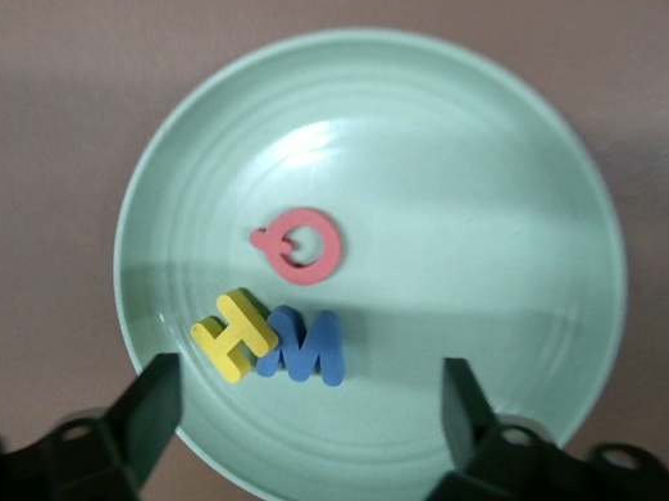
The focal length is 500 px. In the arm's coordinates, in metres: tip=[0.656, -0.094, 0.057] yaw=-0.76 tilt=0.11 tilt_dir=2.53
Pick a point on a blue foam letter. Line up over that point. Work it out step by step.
Blue foam letter: pixel (321, 346)
Spot straight below the gripper: (332, 330)
Offset right in the picture: about -0.004 m
Offset up in the picture: about -0.007 m
Picture right, in the arm's axes = (cos(yaw), sin(yaw)) = (cos(-0.76), sin(-0.76)) = (0.725, -0.689)
Picture up, in the arm's axes = (-sin(yaw), cos(yaw)) = (0.689, 0.725)
Move = offset right * picture right + offset up * picture up = -0.004 * (0.725, -0.689) + (-0.007) * (0.689, 0.725) = (-0.008, -0.002) m
Goal = tip + move = (0.656, -0.094) + (-0.008, -0.002) = (0.648, -0.096) m
Length of the move = sqrt((-0.008)^2 + (-0.002)^2) = 0.008 m
Lined up to begin with (within 0.02 m)? 0.008 < 0.02, so yes
